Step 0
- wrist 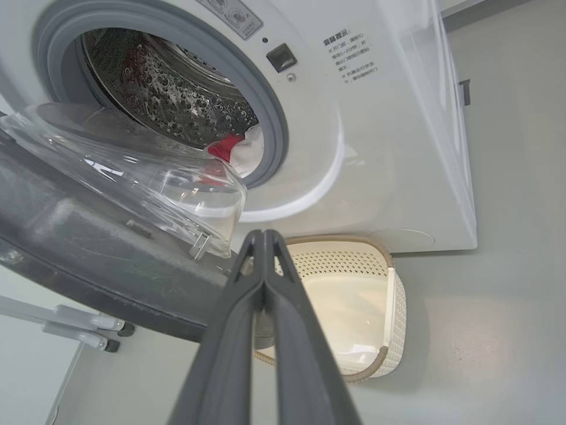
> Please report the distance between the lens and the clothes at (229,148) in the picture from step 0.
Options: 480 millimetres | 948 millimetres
480 millimetres
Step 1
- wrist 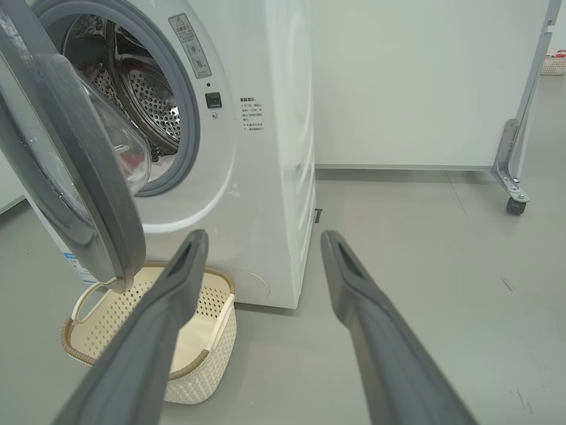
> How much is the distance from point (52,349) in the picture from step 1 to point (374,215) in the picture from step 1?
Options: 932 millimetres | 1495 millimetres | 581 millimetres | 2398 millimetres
932 millimetres
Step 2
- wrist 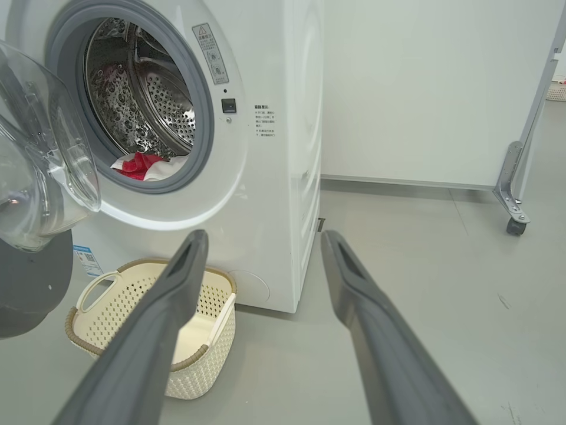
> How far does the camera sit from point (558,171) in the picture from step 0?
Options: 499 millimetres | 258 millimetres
499 millimetres
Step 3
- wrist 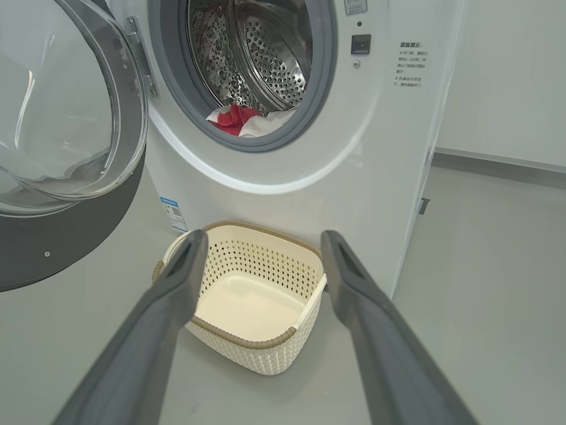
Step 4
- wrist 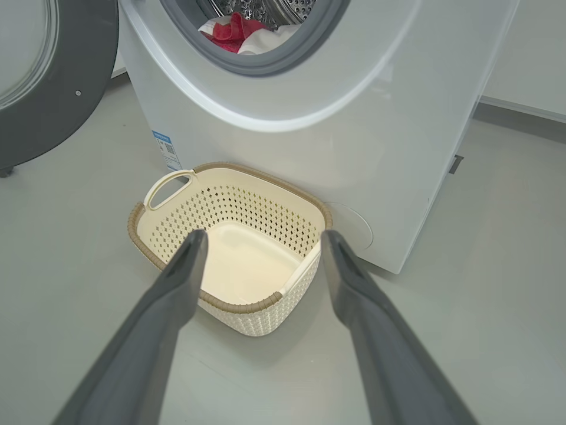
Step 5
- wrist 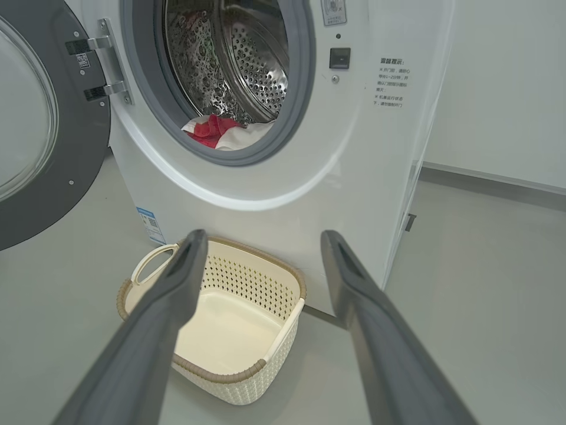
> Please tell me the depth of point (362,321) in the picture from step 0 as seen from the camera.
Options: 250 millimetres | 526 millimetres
526 millimetres
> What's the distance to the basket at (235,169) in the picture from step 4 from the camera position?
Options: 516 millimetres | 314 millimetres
516 millimetres
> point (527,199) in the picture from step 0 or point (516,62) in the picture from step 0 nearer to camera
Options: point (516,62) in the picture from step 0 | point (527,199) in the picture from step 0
point (527,199) in the picture from step 0
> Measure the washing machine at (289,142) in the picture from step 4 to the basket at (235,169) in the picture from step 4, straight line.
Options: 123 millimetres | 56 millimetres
123 millimetres
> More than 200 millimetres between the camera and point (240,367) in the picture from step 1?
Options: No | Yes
Yes
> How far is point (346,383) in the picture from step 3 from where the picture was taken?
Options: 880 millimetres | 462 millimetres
462 millimetres
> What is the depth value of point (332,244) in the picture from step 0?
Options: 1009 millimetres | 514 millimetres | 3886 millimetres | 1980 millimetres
514 millimetres
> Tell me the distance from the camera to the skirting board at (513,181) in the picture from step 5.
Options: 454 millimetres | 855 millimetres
855 millimetres
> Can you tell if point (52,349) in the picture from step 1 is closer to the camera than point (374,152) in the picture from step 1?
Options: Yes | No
Yes
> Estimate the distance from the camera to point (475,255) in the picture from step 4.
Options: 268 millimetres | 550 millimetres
550 millimetres
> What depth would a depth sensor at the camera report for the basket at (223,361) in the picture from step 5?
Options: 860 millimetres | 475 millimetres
475 millimetres
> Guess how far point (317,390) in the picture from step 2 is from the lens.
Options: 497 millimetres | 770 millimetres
497 millimetres
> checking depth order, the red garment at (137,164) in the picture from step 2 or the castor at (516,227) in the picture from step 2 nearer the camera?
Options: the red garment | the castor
the red garment
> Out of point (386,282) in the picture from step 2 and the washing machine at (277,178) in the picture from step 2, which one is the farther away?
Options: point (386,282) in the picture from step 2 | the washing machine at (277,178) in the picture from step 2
point (386,282) in the picture from step 2
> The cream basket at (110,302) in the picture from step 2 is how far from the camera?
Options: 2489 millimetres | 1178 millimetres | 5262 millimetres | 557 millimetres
557 millimetres
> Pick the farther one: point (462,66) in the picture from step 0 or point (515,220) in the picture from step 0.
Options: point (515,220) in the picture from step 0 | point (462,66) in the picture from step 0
point (462,66) in the picture from step 0
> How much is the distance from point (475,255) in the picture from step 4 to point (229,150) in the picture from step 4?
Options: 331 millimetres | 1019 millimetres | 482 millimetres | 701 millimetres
482 millimetres
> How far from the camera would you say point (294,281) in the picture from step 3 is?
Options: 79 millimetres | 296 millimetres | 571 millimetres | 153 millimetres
571 millimetres
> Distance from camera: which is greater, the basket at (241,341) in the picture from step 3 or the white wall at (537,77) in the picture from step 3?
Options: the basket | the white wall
the white wall
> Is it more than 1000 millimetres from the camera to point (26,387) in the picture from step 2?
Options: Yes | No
No
